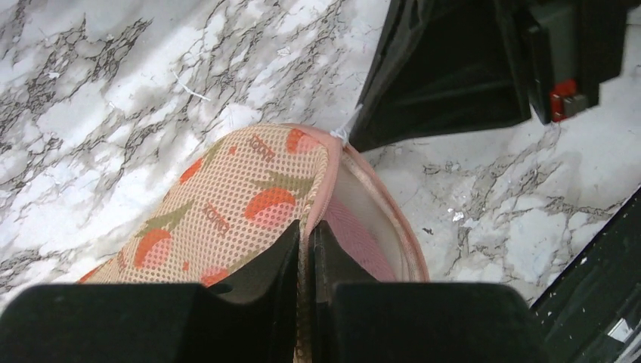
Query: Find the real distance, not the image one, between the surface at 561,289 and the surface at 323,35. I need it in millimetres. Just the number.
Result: 268
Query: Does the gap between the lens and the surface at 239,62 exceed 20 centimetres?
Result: yes
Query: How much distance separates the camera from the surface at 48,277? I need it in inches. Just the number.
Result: 9.8
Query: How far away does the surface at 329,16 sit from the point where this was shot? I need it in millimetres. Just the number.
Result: 269
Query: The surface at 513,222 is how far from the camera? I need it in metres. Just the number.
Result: 0.248
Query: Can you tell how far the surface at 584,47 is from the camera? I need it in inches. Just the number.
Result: 3.7
